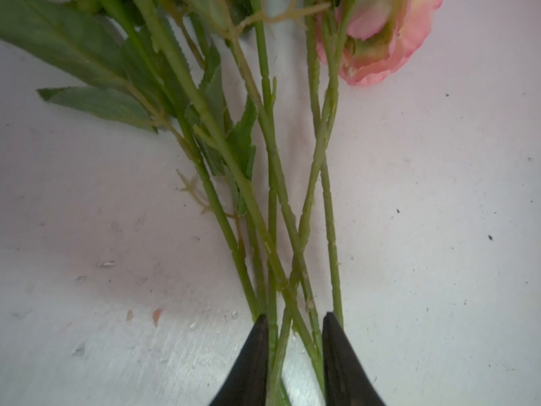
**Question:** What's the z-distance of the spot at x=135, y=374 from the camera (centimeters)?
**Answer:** Roughly 12 cm

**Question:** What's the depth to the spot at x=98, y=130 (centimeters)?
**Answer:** Roughly 13 cm

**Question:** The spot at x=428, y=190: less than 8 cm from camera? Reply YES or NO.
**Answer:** NO

